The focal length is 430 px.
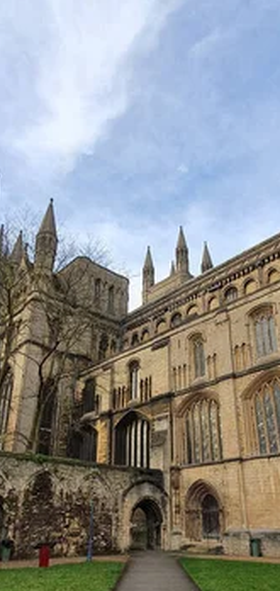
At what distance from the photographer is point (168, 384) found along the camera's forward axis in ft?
83.9

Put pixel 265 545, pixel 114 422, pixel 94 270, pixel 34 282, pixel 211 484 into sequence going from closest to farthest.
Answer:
1. pixel 265 545
2. pixel 211 484
3. pixel 114 422
4. pixel 34 282
5. pixel 94 270

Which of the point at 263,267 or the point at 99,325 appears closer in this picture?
the point at 263,267

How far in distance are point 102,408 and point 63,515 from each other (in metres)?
12.0

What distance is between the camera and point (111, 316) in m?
41.7

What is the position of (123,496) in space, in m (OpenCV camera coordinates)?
(-0.83, 9.90, 19.84)

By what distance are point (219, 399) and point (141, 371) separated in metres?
7.52

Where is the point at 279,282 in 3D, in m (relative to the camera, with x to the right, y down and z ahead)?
(7.44, -0.56, 22.86)

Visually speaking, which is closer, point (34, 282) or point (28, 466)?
point (28, 466)

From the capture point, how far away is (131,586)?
983cm

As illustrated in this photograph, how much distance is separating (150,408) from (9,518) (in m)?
11.6

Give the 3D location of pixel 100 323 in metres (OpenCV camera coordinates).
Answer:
(-3.58, 2.77, 39.08)

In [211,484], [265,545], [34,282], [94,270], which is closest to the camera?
[265,545]

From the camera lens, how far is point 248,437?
20.2 meters

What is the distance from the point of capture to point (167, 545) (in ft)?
67.7

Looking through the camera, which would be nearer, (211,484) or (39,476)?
(39,476)

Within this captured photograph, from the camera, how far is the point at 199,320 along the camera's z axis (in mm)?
26138

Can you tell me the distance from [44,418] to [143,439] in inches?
358

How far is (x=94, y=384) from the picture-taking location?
32.0 metres

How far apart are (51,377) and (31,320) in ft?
15.8

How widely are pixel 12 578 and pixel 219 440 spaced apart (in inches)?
526

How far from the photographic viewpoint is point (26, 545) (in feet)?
52.1

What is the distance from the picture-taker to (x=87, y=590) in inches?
351
